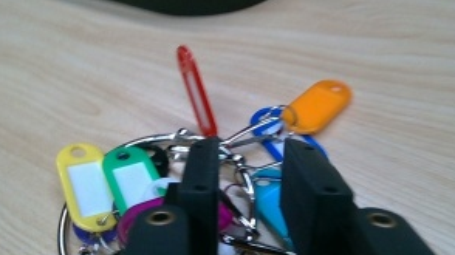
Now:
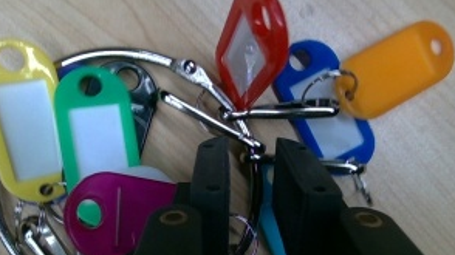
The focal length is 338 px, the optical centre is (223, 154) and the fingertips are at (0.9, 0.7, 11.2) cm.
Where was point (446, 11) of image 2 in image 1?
[332, 74]
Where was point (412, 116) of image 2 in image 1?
[345, 126]
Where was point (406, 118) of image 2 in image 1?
[341, 128]
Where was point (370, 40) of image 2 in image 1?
[295, 98]
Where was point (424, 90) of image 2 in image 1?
[343, 110]
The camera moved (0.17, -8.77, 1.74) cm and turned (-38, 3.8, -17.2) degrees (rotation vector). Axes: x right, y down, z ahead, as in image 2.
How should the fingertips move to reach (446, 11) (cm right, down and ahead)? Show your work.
In image 1: (332, 74)
Lens distortion: small
Without the rotation = (332, 74) rotated by (38, -3.8, 17.2) degrees = (423, -191)
Disparity in y = -191 − 11 = -202 px
Pixels from centre = -191 − 154 = -345 px
Depth = (focal length × move down − pixels from centre × move ahead) ÷ disparity = (338 × (-8.77) − (-345) × 1.74) ÷ (-202) = (-2964.26 − (-600.3)) ÷ (-202) = -2363.96 ÷ (-202) = 11.7 cm
Right of the camera = (x − centre x) × depth ÷ focal length = (446 − 223) × 11.7 ÷ 338 = 7.7 cm
Down from the camera = (y − centre y) × depth ÷ focal length = (11 − 154) × 11.7 ÷ 338 = -4.9 cm
Offset = (right, down, depth) − fingertips = (7.7, -4.9, 11.7) − (0.9, 0.7, 11.2) = (6.8, -5.6, 0.5) cm
Would closing now pinch that exact spot? no
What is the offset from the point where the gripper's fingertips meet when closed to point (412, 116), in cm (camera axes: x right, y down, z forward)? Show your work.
In image 1: (345, 126)
Lens distortion: small
Without the rotation = (345, 126) rotated by (38, -3.8, 17.2) degrees = (395, -95)
Disparity in y = -95 − 116 = -211 px
Pixels from centre = -95 − 154 = -249 px
Depth = (focal length × move down − pixels from centre × move ahead) ÷ disparity = (338 × (-8.77) − (-249) × 1.74) ÷ (-211) = (-2964.26 − (-433.26)) ÷ (-211) = -2531 ÷ (-211) = 12.0 cm
Right of the camera = (x − centre x) × depth ÷ focal length = (412 − 223) × 12.0 ÷ 338 = 6.7 cm
Down from the camera = (y − centre y) × depth ÷ focal length = (116 − 154) × 12.0 ÷ 338 = -1.3 cm
Offset = (right, down, depth) − fingertips = (6.7, -1.3, 12.0) − (0.9, 0.7, 11.2) = (5.8, -2.0, 0.8) cm
Would closing now pinch that exact spot? no
